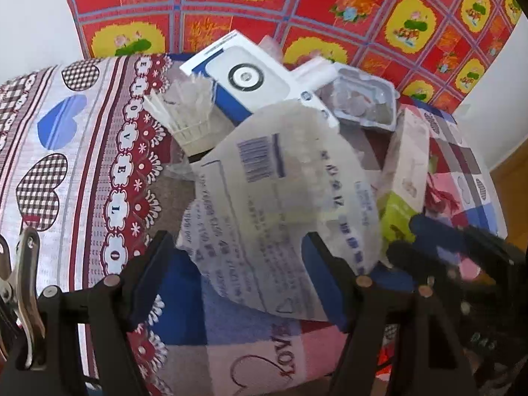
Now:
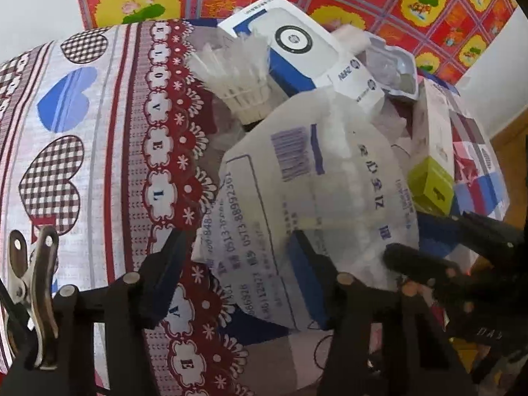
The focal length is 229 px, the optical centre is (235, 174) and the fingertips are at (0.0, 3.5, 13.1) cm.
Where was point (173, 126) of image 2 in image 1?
[136, 154]
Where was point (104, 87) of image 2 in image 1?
[90, 115]
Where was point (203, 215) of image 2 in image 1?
[147, 230]
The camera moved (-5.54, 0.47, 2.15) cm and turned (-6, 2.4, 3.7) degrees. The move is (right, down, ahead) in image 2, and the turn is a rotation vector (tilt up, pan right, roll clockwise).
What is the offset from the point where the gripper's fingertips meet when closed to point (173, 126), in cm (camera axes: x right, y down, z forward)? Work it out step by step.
Same point in image 1: (136, 154)
Lens distortion: too large to triangulate
Estimated depth ≈ 17.6 cm
Right of the camera ≈ -5.0 cm
Down from the camera ≈ -3.8 cm
Offset = (right, down, depth) - fingertips = (-5.0, -3.8, 17.6) - (0.0, 3.5, 13.1) = (-5.0, -7.3, 4.5) cm
Between the fingers? no
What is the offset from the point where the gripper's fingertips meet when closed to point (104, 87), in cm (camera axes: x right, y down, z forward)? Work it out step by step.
Same point in image 1: (90, 115)
Lens distortion: too large to triangulate
Estimated depth ≈ 18.3 cm
Right of the camera ≈ -12.6 cm
Down from the camera ≈ -8.3 cm
Offset = (right, down, depth) - fingertips = (-12.6, -8.3, 18.3) - (0.0, 3.5, 13.1) = (-12.6, -11.8, 5.2) cm
Between the fingers? no
